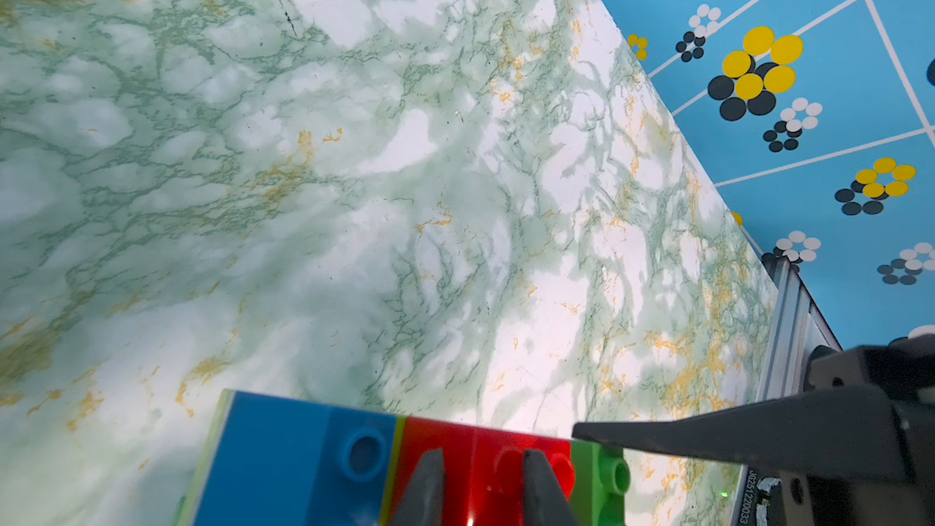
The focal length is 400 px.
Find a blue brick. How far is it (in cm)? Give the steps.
Pixel: (283, 524)
Opposite edges: (204, 482), (379, 514)
Span in the image = sqrt((379 - 204)^2 + (514 - 482)^2) = 178 px
Real span: about 3.9 cm
Depth = focal length * real span / span in the image = 400 * 3.9 / 178 = 8.8 cm
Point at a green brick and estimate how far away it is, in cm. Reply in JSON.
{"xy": [601, 468], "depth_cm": 12.3}
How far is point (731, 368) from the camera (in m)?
0.400
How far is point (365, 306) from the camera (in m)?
0.219
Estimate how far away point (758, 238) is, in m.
0.547
